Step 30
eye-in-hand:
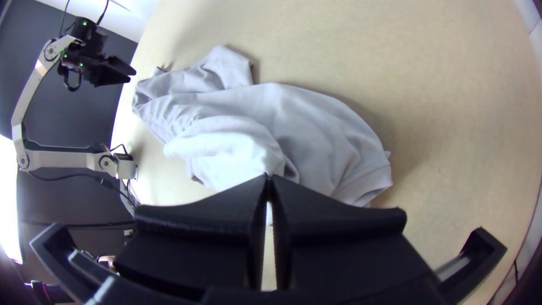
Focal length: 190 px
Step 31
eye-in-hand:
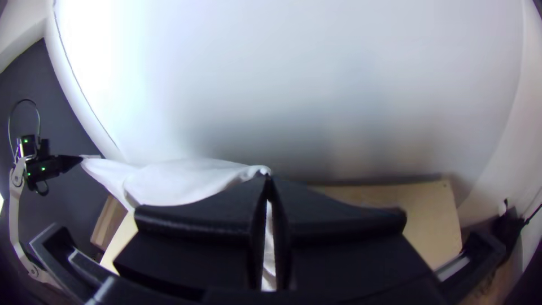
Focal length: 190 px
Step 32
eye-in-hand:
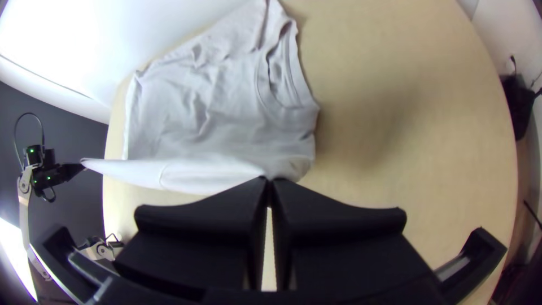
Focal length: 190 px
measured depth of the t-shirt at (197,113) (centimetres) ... 34.9
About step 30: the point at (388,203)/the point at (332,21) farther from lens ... point at (332,21)
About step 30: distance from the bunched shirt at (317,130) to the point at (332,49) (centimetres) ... 12.5
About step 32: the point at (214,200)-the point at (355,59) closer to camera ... point at (214,200)
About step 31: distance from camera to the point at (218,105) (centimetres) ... 47.5
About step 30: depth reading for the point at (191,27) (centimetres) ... 41.6
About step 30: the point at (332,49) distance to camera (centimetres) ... 24.8
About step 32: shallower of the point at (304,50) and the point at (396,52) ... point at (396,52)
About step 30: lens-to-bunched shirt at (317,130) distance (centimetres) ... 20.8
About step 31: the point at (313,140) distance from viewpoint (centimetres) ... 48.2
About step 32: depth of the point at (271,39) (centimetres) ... 32.1
